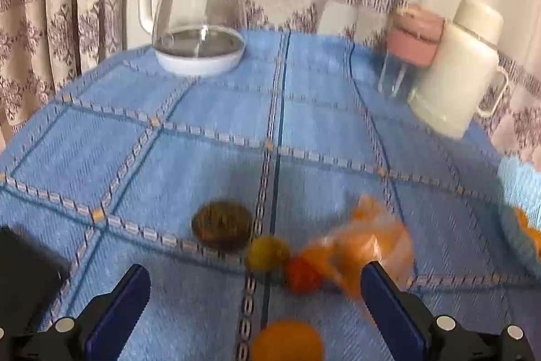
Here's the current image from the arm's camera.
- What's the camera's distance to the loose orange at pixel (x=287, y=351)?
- approximately 122 mm
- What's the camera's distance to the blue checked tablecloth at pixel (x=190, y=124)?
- approximately 289 mm
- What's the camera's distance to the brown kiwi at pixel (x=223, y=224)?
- approximately 186 mm
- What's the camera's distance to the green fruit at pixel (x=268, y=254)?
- approximately 178 mm
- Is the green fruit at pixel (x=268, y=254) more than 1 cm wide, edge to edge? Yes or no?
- yes
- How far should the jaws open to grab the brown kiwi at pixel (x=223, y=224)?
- approximately 43 mm
